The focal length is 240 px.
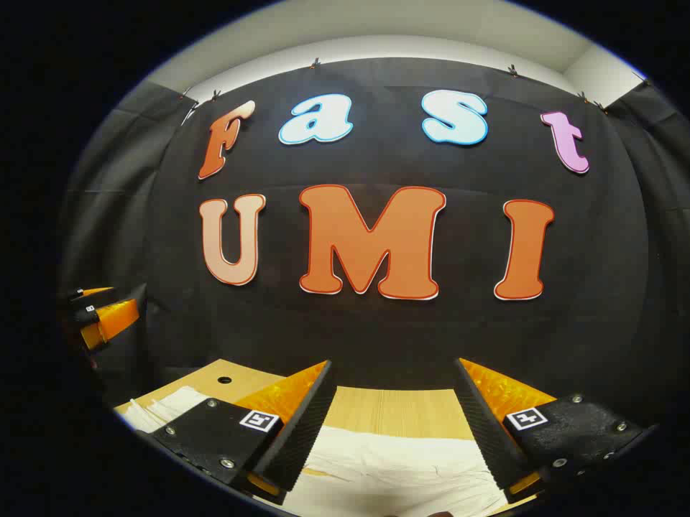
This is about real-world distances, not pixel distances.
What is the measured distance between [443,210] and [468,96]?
1.358 ft

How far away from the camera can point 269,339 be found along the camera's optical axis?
2.177 feet

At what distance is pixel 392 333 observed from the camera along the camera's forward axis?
22.94 inches

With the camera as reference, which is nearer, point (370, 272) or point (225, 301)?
point (370, 272)

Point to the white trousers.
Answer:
[389,467]

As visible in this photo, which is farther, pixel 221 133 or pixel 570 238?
pixel 221 133

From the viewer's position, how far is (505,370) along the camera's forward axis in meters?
0.534

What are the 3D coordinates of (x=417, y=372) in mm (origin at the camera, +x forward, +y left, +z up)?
(593, -203, -394)

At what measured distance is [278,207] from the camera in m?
0.583

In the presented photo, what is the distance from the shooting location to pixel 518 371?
52.7 centimetres

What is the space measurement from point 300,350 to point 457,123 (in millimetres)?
858

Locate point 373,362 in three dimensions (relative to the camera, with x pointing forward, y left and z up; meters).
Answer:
(0.612, -0.072, -0.349)

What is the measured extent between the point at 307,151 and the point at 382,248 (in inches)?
14.03

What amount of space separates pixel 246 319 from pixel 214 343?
24.1 centimetres

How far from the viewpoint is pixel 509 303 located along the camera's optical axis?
505 millimetres

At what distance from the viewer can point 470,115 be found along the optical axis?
0.437m

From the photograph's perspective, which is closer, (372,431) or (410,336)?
(372,431)

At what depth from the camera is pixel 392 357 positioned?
59.8cm
